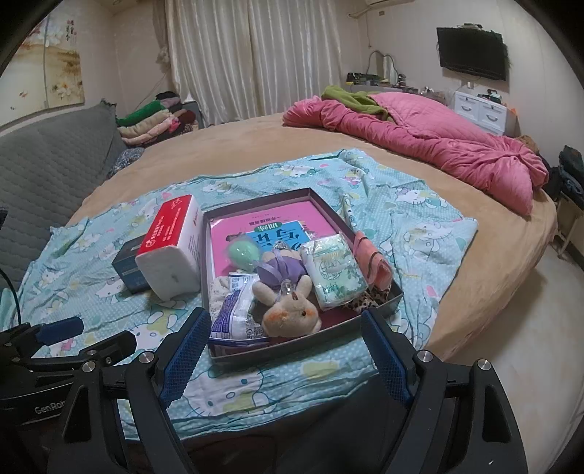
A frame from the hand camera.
- the surface at [265, 183] depth: 0.576 m.
- distance from the surface at [184, 173] to the surface at [264, 211]: 0.475 m.
- the surface at [358, 382] depth (from camera): 0.208 m.
- camera range to the surface at [312, 296]: 0.242 m.
- the surface at [264, 211] camera distance: 0.445 m.
- lens-to-surface at [184, 173] distance: 0.723 m.
- sensor-to-surface at [437, 199] distance: 0.413 m.
- the surface at [181, 422] distance from lens: 0.178 m.
